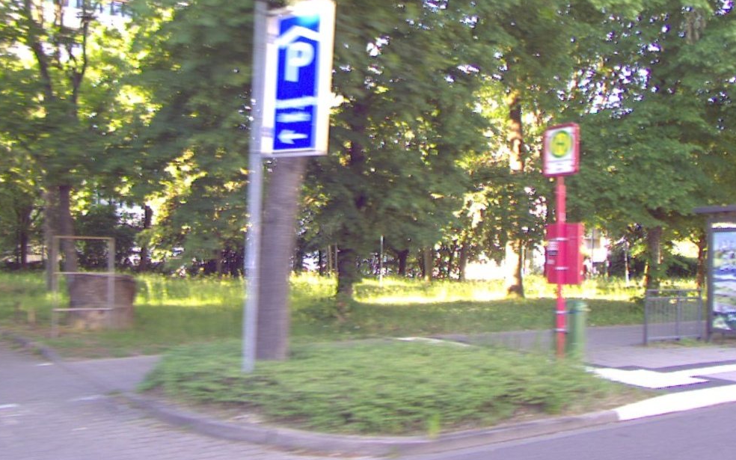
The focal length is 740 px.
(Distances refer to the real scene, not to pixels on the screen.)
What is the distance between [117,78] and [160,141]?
1786mm

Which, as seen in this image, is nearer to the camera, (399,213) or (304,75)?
(304,75)

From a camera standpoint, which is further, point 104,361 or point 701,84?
point 701,84

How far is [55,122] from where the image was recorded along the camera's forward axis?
1230 cm

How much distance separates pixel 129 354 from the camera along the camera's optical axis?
952 cm

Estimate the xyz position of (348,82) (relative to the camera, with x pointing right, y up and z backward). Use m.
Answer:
(-0.23, 1.49, -7.84)

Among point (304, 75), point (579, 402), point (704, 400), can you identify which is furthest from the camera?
point (704, 400)

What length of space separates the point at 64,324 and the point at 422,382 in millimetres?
7459

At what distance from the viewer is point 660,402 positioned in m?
8.70

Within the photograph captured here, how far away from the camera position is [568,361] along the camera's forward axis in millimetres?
8717

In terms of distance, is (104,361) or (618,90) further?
(618,90)

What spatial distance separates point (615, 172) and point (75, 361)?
14414mm

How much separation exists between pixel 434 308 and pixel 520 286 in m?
9.23

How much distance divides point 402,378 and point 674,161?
1547 cm

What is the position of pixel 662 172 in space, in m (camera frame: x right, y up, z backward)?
(7.06, 1.33, -19.32)

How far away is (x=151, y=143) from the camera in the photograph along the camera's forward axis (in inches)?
472

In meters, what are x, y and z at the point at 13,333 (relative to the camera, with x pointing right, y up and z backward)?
(-5.83, -1.64, -11.39)

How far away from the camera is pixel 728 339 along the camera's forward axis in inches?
537

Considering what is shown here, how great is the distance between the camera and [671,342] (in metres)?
12.9

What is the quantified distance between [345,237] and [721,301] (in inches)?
273

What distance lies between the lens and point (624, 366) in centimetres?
1003

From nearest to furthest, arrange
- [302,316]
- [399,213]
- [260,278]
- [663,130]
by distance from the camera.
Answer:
[260,278], [302,316], [399,213], [663,130]

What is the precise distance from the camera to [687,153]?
21143 millimetres
